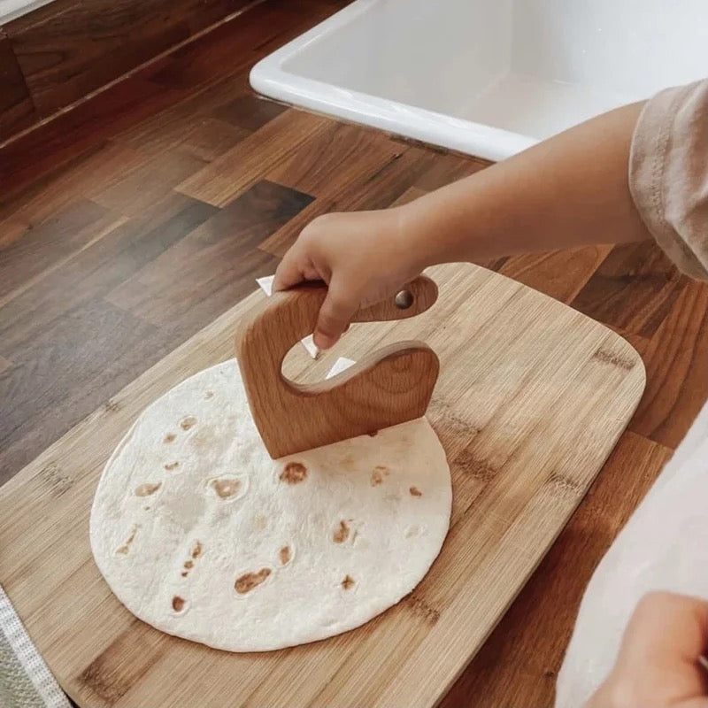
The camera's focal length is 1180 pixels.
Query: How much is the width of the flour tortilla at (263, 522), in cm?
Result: Approx. 19.5 cm
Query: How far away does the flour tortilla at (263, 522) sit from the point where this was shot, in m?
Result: Approx. 0.652 m
